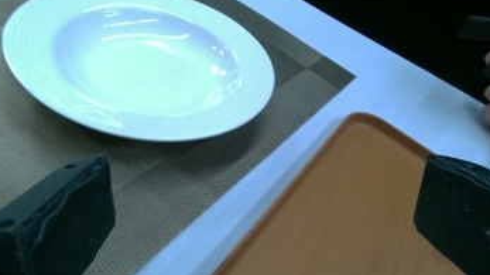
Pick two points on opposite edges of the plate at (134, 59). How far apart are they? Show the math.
Actual span ≈ 20.5 cm
Edges: (9, 65), (271, 65)
Span in the image = 271 − 9 = 262 px
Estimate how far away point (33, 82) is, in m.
0.198
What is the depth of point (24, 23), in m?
0.233
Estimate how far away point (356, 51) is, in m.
0.447
